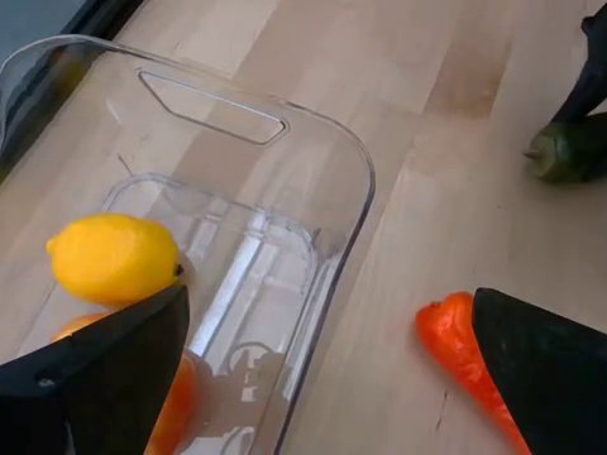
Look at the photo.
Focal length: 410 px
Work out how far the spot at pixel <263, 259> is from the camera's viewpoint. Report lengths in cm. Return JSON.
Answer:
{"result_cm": 26.6}
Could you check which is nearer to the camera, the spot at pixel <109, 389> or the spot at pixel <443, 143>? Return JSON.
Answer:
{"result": "spot at pixel <109, 389>"}
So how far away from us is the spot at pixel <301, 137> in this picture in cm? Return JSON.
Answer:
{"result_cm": 30.0}
